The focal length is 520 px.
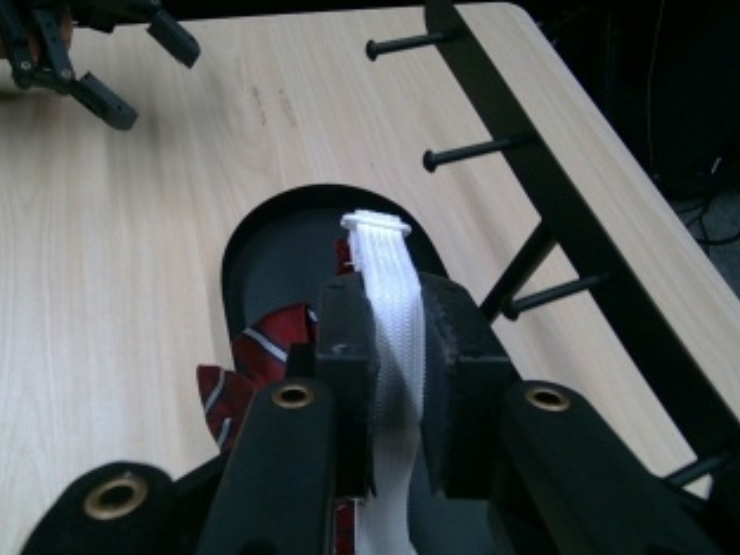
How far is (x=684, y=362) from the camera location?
168mm

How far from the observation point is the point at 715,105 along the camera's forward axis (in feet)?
4.155

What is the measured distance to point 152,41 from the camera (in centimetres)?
48.7

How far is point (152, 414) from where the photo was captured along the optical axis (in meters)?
0.313

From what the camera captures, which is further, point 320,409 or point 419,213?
point 419,213

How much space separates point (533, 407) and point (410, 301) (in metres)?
0.034

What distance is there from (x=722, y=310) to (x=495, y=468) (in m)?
0.445

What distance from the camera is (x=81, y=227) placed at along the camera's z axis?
37.0 cm

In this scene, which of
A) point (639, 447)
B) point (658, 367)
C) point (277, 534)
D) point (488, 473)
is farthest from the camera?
point (639, 447)

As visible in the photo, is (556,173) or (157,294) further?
(157,294)

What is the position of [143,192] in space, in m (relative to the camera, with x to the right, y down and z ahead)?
(-0.180, -0.068, 0.396)

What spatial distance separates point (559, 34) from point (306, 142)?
122.0 centimetres

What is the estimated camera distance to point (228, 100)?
462 millimetres

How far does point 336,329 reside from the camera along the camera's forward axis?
0.083 metres

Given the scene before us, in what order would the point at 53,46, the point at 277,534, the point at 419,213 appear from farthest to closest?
the point at 419,213 > the point at 53,46 > the point at 277,534

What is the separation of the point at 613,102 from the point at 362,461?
1.572m

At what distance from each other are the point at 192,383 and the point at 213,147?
0.209 metres

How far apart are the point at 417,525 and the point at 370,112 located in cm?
35.2

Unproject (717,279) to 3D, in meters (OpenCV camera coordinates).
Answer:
(0.291, 0.002, 0.448)

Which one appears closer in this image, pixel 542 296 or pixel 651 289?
pixel 542 296

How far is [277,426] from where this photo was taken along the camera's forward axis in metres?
0.064

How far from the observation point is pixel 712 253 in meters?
1.429

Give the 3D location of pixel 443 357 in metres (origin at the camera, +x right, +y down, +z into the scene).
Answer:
(0.011, 0.012, 0.080)
